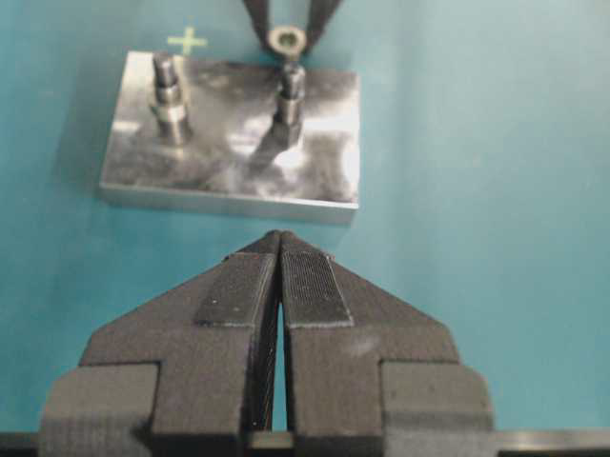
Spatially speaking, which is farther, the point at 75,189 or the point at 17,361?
the point at 75,189

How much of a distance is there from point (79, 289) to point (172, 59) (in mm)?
139

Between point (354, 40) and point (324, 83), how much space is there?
0.069 meters

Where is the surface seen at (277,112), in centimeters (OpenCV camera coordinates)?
(-0.9, -6.5, 35.1)

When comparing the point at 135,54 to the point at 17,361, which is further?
the point at 135,54

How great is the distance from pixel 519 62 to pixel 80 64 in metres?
0.313

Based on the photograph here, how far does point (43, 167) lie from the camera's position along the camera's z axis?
1.236ft

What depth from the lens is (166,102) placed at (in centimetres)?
34.2

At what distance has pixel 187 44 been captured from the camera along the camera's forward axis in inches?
16.84

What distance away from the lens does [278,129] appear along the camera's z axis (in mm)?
361

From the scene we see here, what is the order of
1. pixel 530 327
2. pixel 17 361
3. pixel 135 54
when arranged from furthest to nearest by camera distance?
pixel 135 54 > pixel 530 327 > pixel 17 361

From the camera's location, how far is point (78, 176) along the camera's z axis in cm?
37.5

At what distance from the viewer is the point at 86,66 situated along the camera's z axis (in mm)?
413

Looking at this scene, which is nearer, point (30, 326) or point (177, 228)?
point (30, 326)

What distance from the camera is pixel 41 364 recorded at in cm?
32.4

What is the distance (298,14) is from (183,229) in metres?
0.192

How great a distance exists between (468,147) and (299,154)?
0.394 ft

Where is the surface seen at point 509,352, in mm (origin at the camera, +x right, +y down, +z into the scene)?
(123, 73, 344)

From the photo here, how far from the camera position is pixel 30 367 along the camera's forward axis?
322mm

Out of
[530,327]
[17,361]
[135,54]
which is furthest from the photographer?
[135,54]

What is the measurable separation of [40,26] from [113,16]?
51 millimetres

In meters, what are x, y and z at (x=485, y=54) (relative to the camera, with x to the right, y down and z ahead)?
(0.140, -0.125, 0.443)

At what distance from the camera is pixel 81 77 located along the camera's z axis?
1.342 feet
